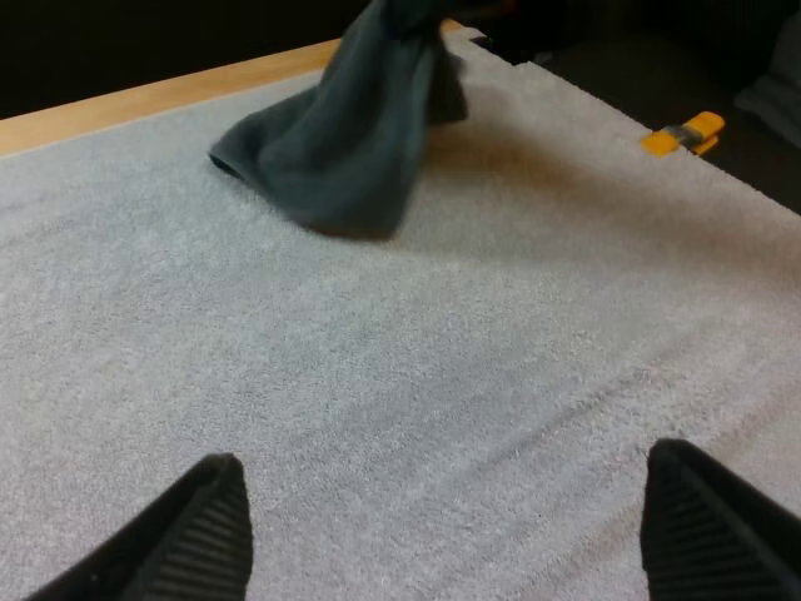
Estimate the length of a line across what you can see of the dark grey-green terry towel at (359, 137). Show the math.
Real size ≈ 18.5 cm
Opposite edges: (280, 208), (450, 57)
Apparent size = √((450 - 280)² + (208 - 57)²) = 227 px
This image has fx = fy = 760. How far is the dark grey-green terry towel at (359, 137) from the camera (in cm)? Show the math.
Distance = focal length · real size / apparent size = 760 · 18.5 / 227 = 61.9 cm
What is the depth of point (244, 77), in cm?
73.7
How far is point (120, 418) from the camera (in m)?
0.437
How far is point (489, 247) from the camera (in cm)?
58.7
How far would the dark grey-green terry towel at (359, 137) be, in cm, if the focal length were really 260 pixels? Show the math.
Distance = focal length · real size / apparent size = 260 · 18.5 / 227 = 21.2 cm
